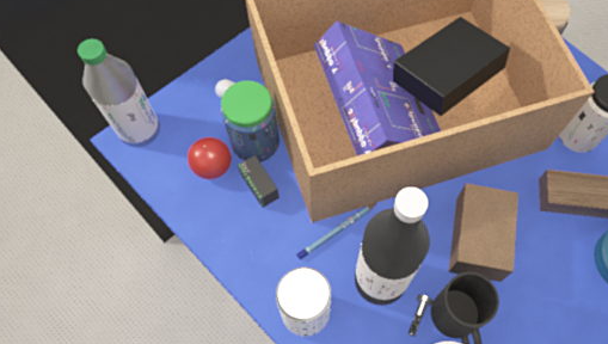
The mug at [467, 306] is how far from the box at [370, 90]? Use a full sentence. Going straight from the box at [370, 90] to the mug at [467, 306] covers 33.3 centimetres.
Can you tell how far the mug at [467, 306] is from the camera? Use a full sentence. Judging by eye, the mug at [467, 306] is 77.3 centimetres from the camera.
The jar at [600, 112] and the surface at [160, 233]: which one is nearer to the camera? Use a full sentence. Between the surface at [160, 233] and the jar at [600, 112], the nearer to the camera turns out to be the jar at [600, 112].
